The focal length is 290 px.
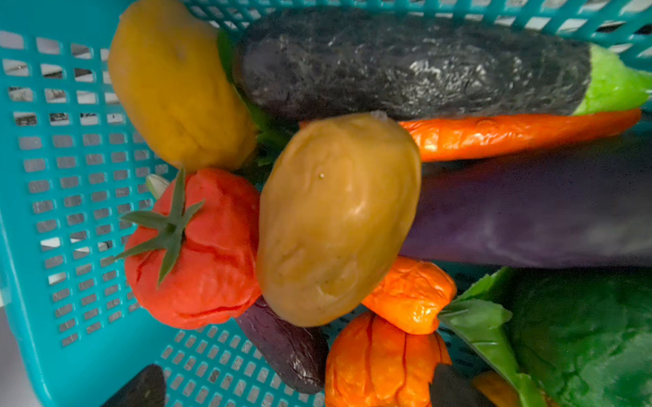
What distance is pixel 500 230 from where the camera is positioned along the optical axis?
12.4 centimetres

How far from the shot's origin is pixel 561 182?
118 millimetres

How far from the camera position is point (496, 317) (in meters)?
0.149

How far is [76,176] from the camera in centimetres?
15.2

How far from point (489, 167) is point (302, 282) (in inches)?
3.70

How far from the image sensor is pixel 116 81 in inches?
4.89

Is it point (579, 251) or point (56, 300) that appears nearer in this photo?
point (579, 251)

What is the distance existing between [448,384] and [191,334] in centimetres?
19.2

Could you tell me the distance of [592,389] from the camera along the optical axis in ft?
0.388

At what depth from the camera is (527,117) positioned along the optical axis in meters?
0.133

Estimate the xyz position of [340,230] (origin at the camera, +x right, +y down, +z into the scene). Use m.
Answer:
(0.004, 0.008, 0.095)

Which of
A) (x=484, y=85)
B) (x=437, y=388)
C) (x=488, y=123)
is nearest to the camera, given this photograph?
(x=437, y=388)

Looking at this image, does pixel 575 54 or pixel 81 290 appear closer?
pixel 575 54

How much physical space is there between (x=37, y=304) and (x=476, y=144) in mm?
243

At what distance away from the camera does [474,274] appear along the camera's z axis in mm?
163

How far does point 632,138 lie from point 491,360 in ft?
0.333

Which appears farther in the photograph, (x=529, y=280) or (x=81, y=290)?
(x=81, y=290)

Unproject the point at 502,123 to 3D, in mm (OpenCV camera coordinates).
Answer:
(74, -32, 135)

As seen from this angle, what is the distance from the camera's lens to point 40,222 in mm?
141

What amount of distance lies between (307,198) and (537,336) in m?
0.115

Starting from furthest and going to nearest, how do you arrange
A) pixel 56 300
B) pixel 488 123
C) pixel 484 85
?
pixel 56 300
pixel 488 123
pixel 484 85

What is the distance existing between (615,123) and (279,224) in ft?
0.465

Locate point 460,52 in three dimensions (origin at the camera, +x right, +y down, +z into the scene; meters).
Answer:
(0.047, -0.050, 0.111)
